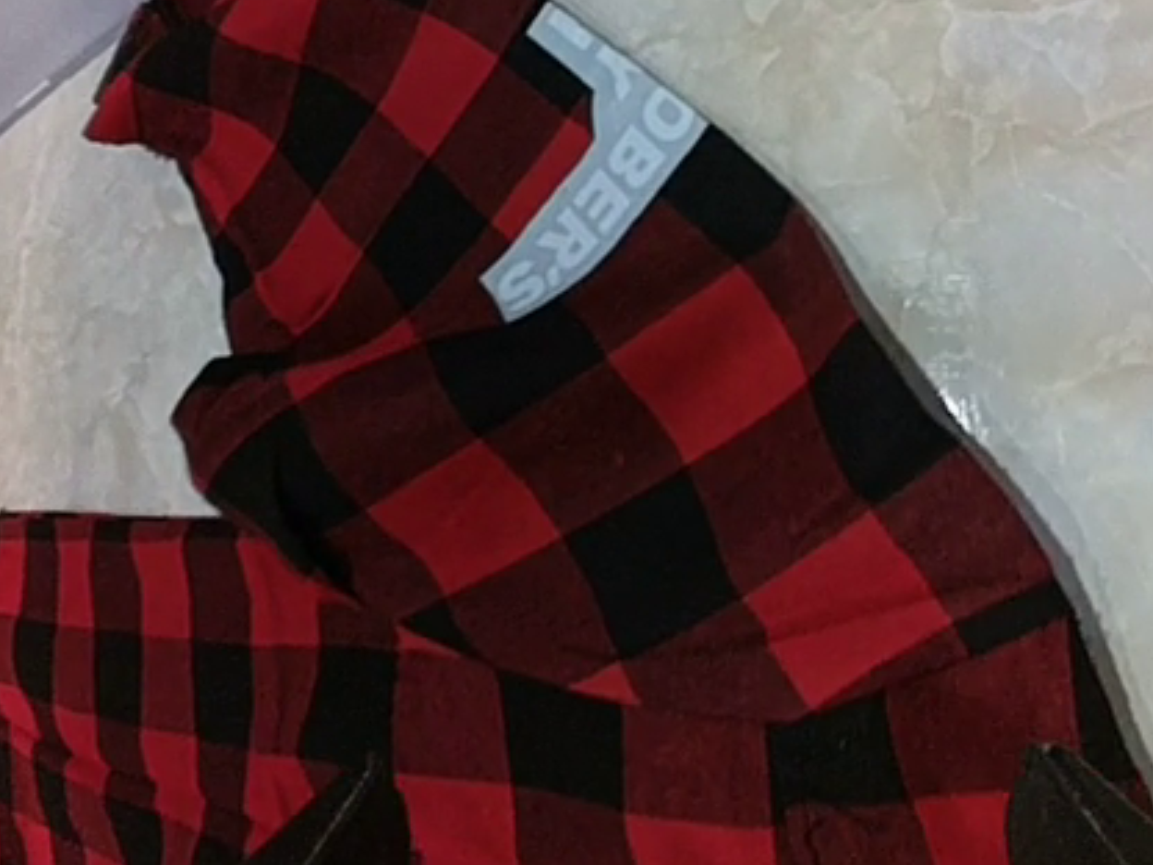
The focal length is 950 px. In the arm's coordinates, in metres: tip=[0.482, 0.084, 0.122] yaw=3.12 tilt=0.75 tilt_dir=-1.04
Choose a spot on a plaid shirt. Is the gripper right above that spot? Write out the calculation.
Plaid shirt: pixel (702, 639)
Going straight down, the gripper lands at: (927, 658)
Error right in the image ≈ -0.056 m
Error up in the image ≈ 0.002 m
Image right, in the arm's axes = (cos(yaw), sin(yaw)) = (cos(3.12), sin(3.12)) = (-1.000, 0.022)
Image up, in the arm's axes = (-sin(yaw), cos(yaw)) = (-0.022, -1.000)
Move = error right × image right + error up × image up = -0.056 × (-1.000, 0.022) + 0.002 × (-0.022, -1.000) = (0.056, -0.003) m
Goal = tip + move = (0.482, 0.084) + (0.056, -0.003) = (0.538, 0.081) m
Length of the move = √(0.056² + (-0.003)²) = 0.056 m
Lined up (within 0.02 m)? 0.056 ≥ 0.02, so no
